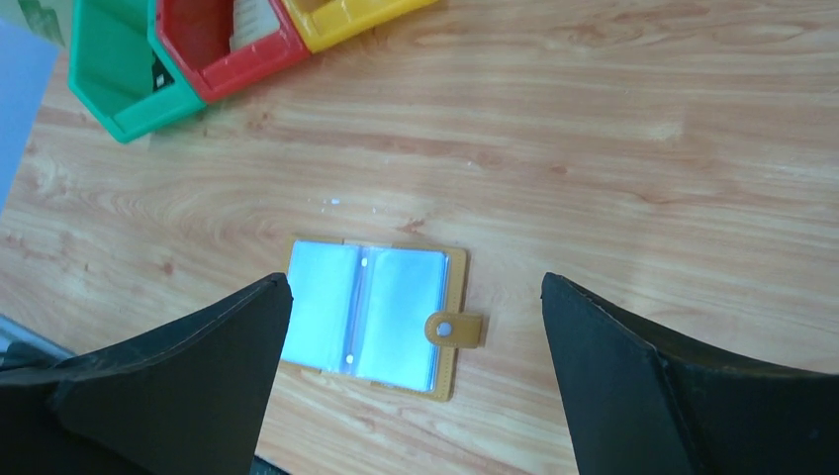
1. Relative to the card holder at (x=380, y=329), is the gripper on the right or the left in this photo?
right
2. Horizontally in the photo, is the path from the card holder at (x=380, y=329) to the red bin at (x=193, y=27) to the right or to the left?
left
3. Does the green bin at (x=140, y=109) fall outside a 70 centimetres radius around the gripper's fingertips?
No
4. Toward the red bin at (x=193, y=27), does the card holder at (x=380, y=329) need to move up or down in the image?
up
